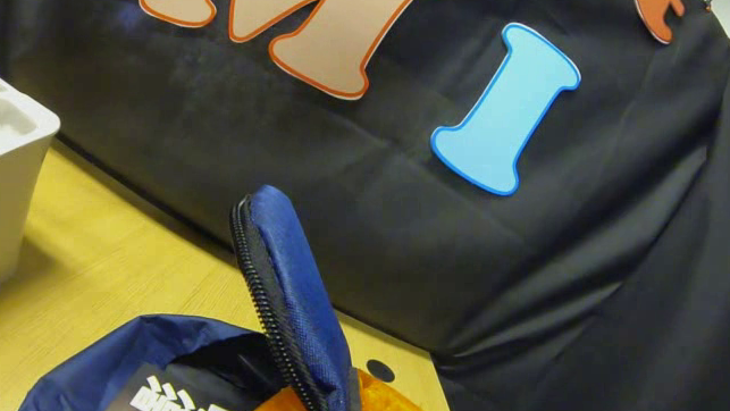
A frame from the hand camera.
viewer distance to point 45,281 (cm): 27
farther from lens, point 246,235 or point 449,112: point 449,112
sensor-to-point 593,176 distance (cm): 56
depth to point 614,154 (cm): 55
